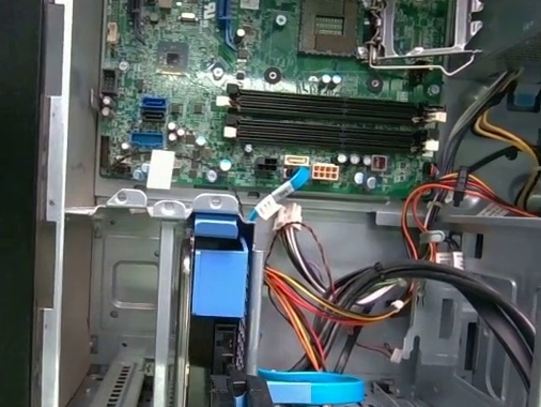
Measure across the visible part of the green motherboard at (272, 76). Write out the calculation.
Real size ≈ 24.4 cm
Endpoints: (103, 68), (440, 84)
Apparent size = sqrt((440 - 103)^2 + (84 - 68)^2) = 337 px
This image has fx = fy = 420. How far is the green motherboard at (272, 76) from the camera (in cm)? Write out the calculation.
Depth = focal length * real size / apparent size = 420 * 24.4 / 337 = 30.4 cm
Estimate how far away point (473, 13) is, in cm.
28.4
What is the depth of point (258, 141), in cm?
29.9
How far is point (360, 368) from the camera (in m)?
0.330
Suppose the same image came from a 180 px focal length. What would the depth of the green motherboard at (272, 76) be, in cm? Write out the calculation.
Depth = focal length * real size / apparent size = 180 * 24.4 / 337 = 13.0 cm
